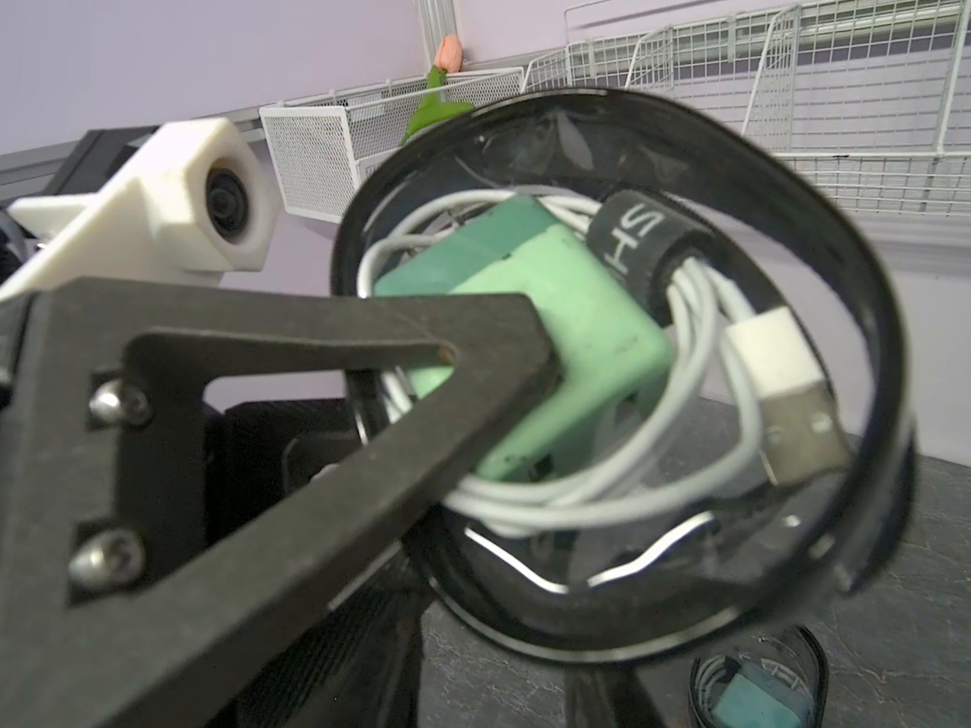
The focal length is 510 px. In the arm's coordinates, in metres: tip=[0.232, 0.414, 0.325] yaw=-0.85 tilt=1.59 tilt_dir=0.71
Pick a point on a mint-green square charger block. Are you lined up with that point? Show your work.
Mint-green square charger block: pixel (582, 319)
Where the gripper would land if lowered vertically: (488, 626)
Gap right in the picture ~ 0.025 m
Gap up in the picture ~ 0.013 m
Picture right, in the arm's axes = (cos(yaw), sin(yaw)) = (cos(-0.85), sin(-0.85)) = (0.660, -0.751)
Picture up, in the arm's axes = (-sin(yaw), cos(yaw)) = (0.751, 0.660)
Move = gap right * picture right + gap up * picture up = 0.025 * (0.660, -0.751) + 0.013 * (0.751, 0.660) = (0.026, -0.010) m
New position = tip + move = (0.232, 0.414) + (0.026, -0.010) = (0.258, 0.404) m
Length of the move = sqrt(0.026**2 + (-0.010)**2) = 0.028 m
Lined up (within 0.02 m)? 0.028 >= 0.02, so no
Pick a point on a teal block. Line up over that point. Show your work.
Teal block: pixel (755, 710)
Where the gripper would land if lowered vertically: (488, 626)
Gap right in the picture ~ 0.119 m
Gap up in the picture ~ 0.135 m (as if seen from straight overhead; perspective puts the point's pixel below the landing spot)
Picture right, in the arm's axes = (cos(yaw), sin(yaw)) = (cos(-0.85), sin(-0.85)) = (0.660, -0.751)
Picture up, in the arm's axes = (-sin(yaw), cos(yaw)) = (0.751, 0.660)
Move = gap right * picture right + gap up * picture up = 0.119 * (0.660, -0.751) + 0.135 * (0.751, 0.660) = (0.180, 0.000) m
New position = tip + move = (0.232, 0.414) + (0.180, 0.000) = (0.412, 0.414) m
Length of the move = sqrt(0.180**2 + 0.000**2) = 0.180 m
Lined up to begin with (within 0.02 m)? 0.180 >= 0.02, so no
